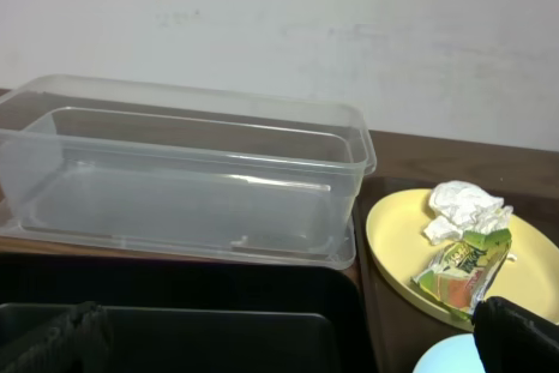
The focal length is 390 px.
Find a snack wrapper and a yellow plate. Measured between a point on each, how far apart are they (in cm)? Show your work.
Snack wrapper: at (456, 278), depth: about 33.1 cm
Yellow plate: at (535, 282), depth: about 35.2 cm
Difference across the image: about 8.3 cm
Depth difference = 35.2 - 33.1 = 2.1 cm
Total distance = sqrt(difference across the image^2 + depth difference^2) = sqrt(8.3^2 + 2.1^2) = 8.6 cm
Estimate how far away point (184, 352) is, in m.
0.259
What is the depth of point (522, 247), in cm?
38.5
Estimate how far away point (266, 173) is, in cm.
29.3
